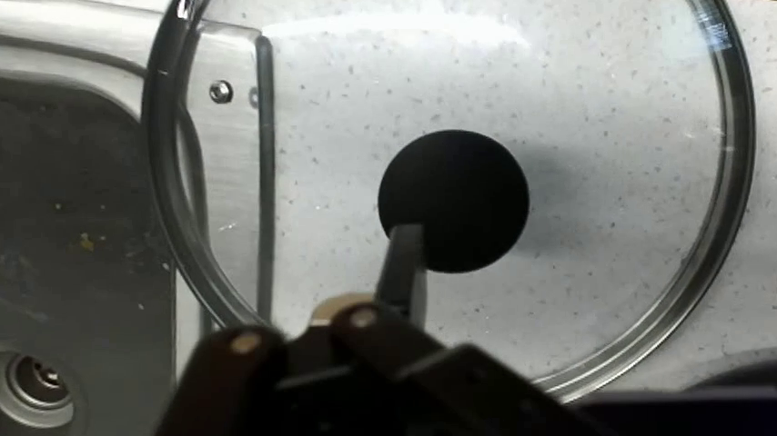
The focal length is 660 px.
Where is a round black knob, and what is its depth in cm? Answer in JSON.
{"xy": [455, 189], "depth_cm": 24.9}
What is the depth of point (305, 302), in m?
0.341
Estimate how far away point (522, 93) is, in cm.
31.0
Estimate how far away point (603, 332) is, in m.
0.347
